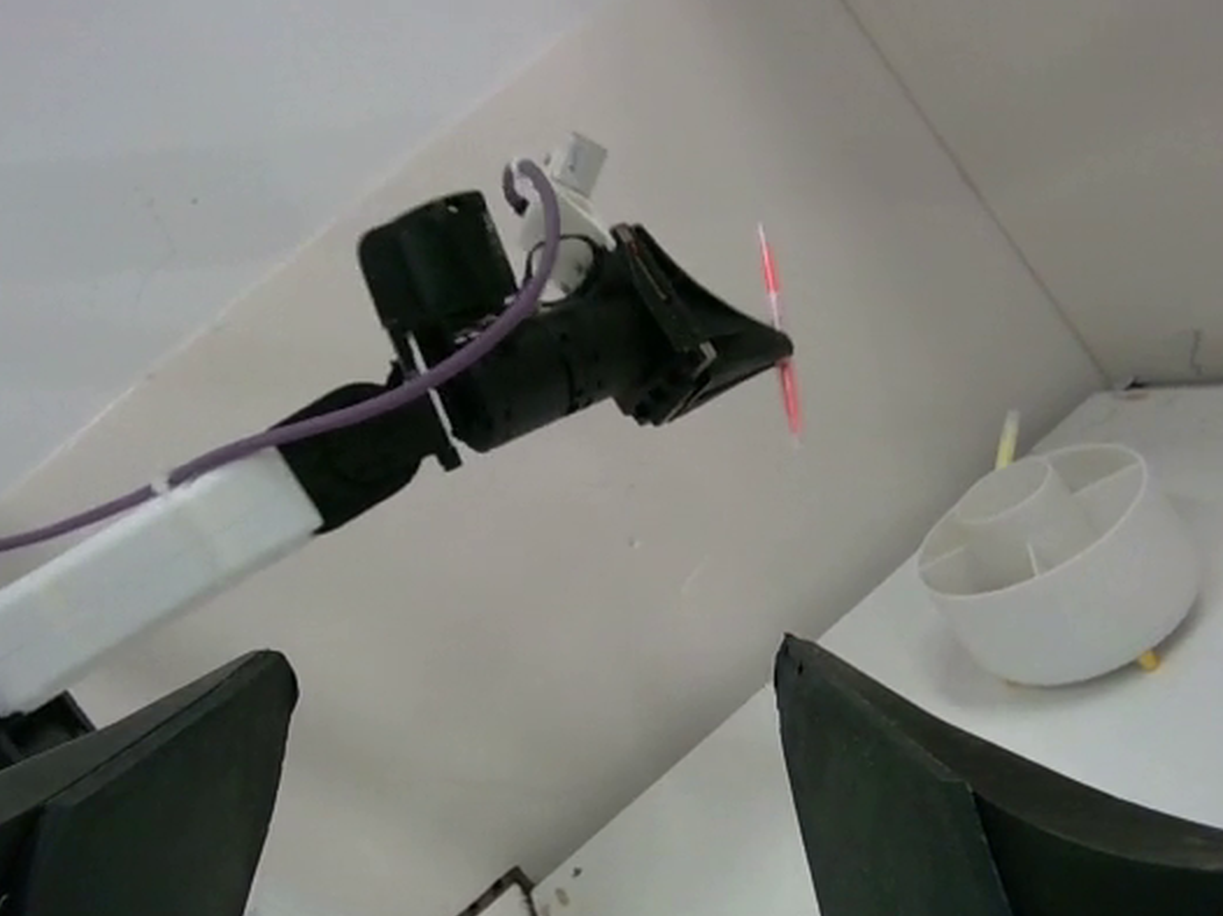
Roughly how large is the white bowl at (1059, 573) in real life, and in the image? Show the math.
Physical size ≈ 14.0 cm
Opposite edges: (953, 633), (1167, 502)
Apparent size = √((1167 − 953)² + (633 − 502)²) = 251 px
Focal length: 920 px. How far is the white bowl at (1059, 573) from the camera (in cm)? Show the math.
Distance = focal length × physical size / apparent size = 920 × 14.0 / 251 = 51.3 cm
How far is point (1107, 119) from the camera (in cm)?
68.1
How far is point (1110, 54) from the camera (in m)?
0.641
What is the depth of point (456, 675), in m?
0.818
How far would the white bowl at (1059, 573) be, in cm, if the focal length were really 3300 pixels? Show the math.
Distance = focal length × physical size / apparent size = 3300 × 14.0 / 251 = 184.1 cm
